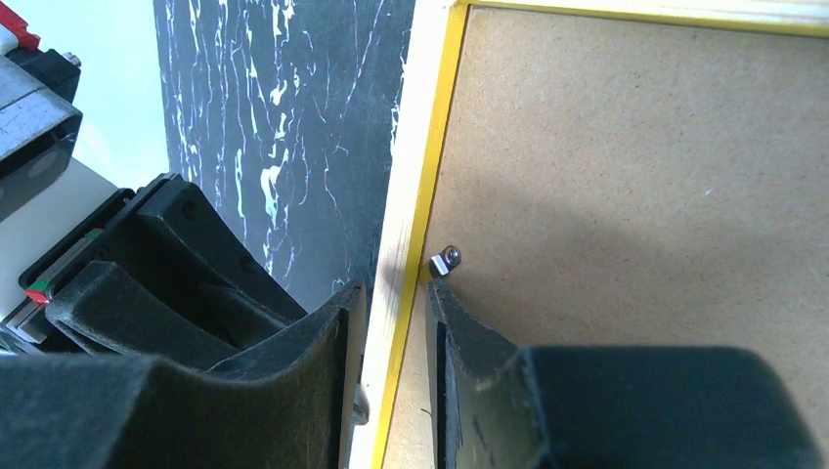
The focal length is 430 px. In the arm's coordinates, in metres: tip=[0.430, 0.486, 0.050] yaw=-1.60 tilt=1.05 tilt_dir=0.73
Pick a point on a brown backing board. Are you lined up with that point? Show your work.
Brown backing board: pixel (632, 205)
Going straight down, the gripper lands at: (425, 280)
Error right in the image ~ 0.072 m
Error up in the image ~ 0.034 m
Image right, in the arm's axes = (cos(yaw), sin(yaw)) = (cos(-1.60), sin(-1.60)) = (-0.029, -1.000)
Image up, in the arm's axes = (-sin(yaw), cos(yaw)) = (1.000, -0.029)
Move = error right * image right + error up * image up = 0.072 * (-0.029, -1.000) + 0.034 * (1.000, -0.029) = (0.032, -0.073) m
Target = tip + move = (0.430, 0.486) + (0.032, -0.073) = (0.462, 0.413) m
Length of the move = sqrt(0.032**2 + (-0.073)**2) = 0.080 m
Lined up (within 0.02 m)? 0.080 >= 0.02, so no
